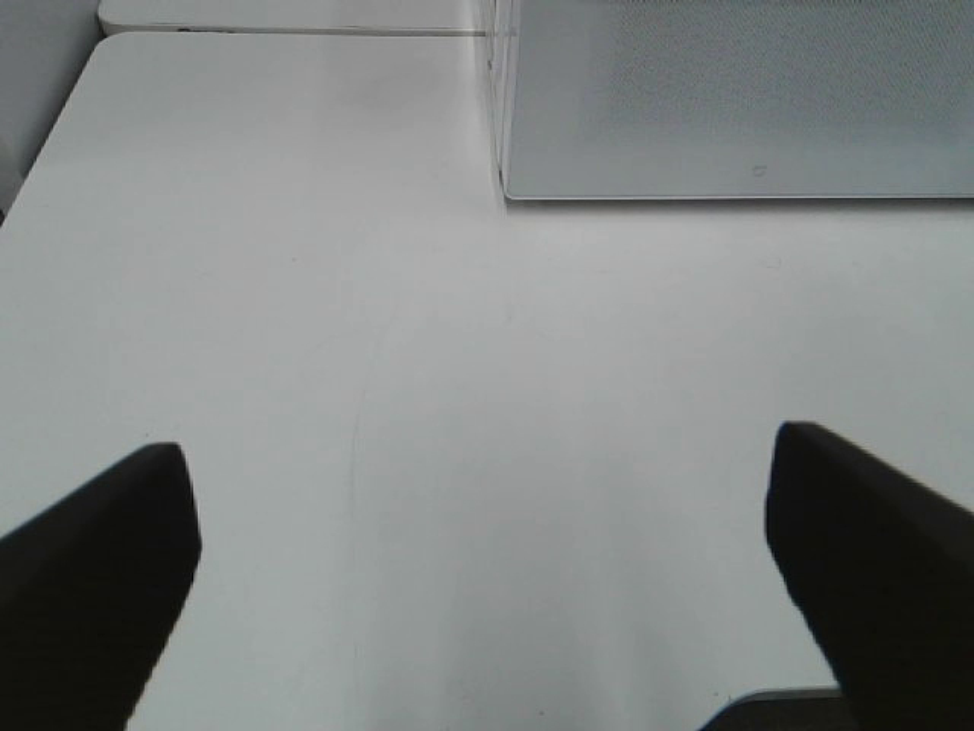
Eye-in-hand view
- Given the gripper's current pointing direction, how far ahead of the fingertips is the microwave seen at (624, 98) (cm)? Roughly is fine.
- 38 centimetres.
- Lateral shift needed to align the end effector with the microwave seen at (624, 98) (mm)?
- 91 millimetres right.
